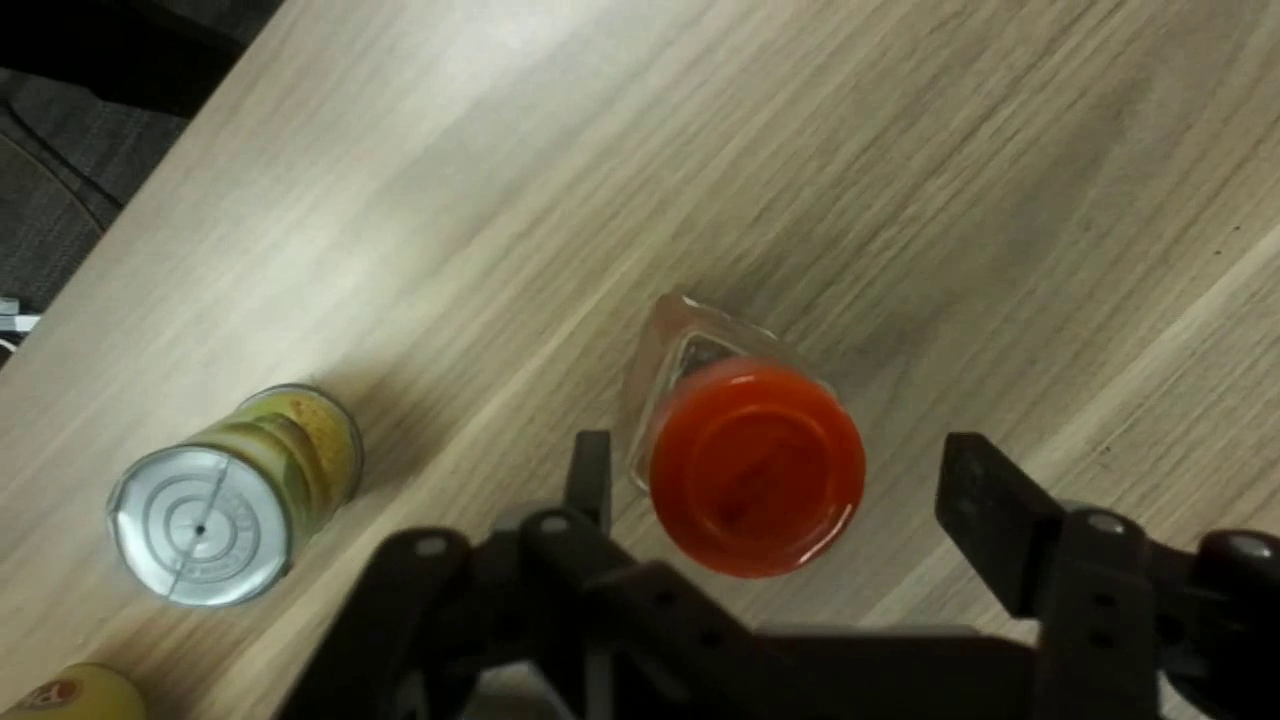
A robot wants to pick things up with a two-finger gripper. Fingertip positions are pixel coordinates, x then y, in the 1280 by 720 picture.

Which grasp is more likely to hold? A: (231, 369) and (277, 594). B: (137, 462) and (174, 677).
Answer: A

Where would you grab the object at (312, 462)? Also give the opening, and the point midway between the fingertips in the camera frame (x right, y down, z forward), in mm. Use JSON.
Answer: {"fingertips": [[167, 397], [336, 568]], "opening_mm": 69, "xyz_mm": [-114, 36, 216]}

